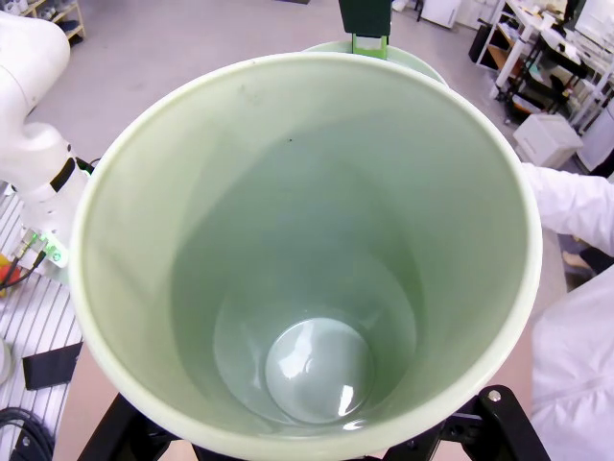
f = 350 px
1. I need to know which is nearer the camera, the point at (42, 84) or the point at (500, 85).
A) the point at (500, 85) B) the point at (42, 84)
B) the point at (42, 84)
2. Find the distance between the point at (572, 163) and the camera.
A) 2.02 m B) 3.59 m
A) 2.02 m
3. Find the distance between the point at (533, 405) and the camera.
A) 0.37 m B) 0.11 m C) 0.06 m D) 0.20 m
A) 0.37 m
